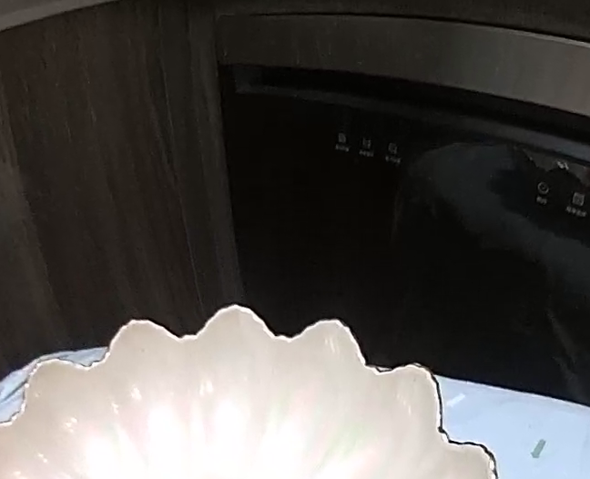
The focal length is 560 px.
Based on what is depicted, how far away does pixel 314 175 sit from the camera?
54.0 centimetres

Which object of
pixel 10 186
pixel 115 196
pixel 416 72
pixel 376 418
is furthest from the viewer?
pixel 115 196

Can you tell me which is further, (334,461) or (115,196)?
(115,196)

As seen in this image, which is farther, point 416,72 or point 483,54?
point 416,72

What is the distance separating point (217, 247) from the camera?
0.695 m

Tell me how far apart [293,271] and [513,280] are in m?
0.263

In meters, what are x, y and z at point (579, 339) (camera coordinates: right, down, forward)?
(0.221, 0.072, 0.393)

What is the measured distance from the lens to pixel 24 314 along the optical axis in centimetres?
53.6

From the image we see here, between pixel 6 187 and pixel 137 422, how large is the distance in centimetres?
30.7

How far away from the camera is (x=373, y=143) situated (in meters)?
0.474

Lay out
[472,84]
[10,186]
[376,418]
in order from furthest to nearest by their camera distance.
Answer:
[10,186], [472,84], [376,418]

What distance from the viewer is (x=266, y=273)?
66.2 centimetres

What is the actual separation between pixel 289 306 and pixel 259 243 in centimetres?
8.1

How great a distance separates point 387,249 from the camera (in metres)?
0.508

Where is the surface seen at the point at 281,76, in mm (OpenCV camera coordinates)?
(-17, -156, 524)

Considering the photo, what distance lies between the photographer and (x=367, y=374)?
286 millimetres

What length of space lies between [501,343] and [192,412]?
0.277 m

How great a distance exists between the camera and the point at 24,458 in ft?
0.907

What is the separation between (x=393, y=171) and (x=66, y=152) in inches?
12.55

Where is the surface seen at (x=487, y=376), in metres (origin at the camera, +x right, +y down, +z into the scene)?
(0.175, 0.122, 0.478)

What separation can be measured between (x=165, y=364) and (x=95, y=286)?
0.312 meters

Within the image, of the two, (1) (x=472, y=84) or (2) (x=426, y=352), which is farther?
(2) (x=426, y=352)

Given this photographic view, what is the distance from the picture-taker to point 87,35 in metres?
0.509
